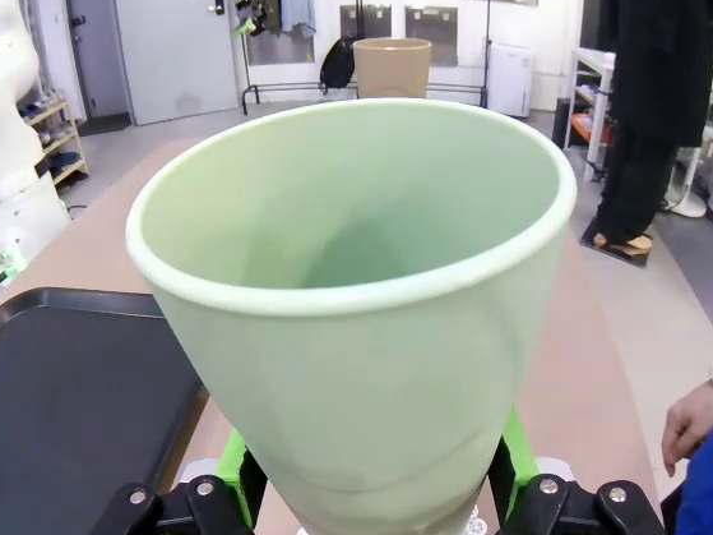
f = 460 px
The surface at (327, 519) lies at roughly 10.0 centimetres from the camera.
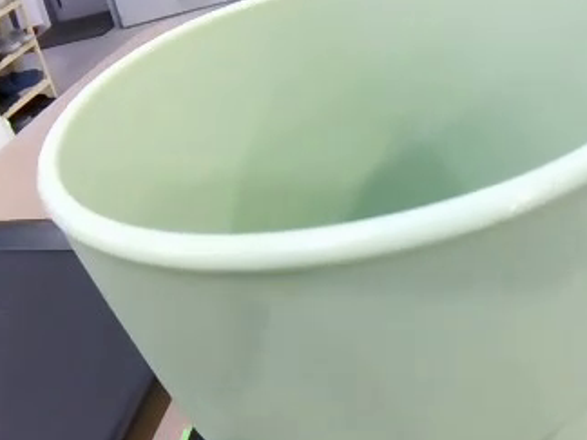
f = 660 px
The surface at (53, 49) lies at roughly 427.3 centimetres from the camera.
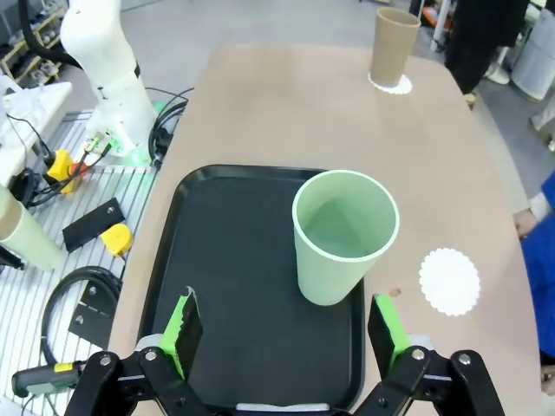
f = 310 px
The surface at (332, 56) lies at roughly 65.7 centimetres from the camera.
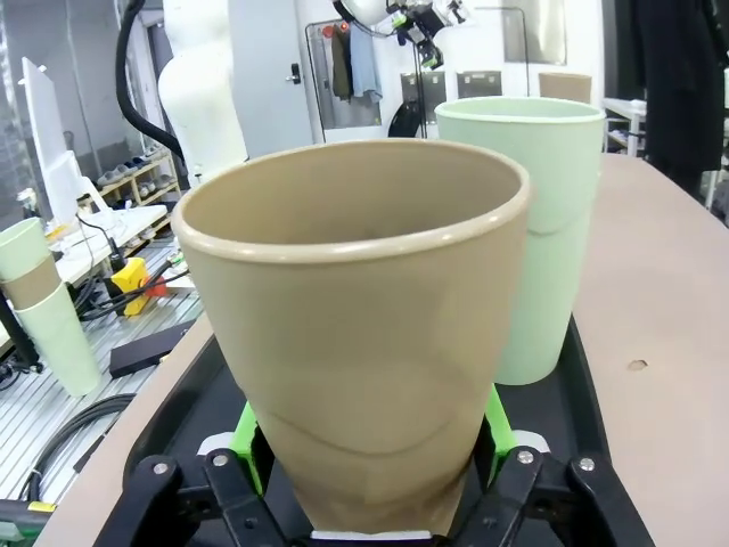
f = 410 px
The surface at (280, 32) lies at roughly 338.6 centimetres from the camera.
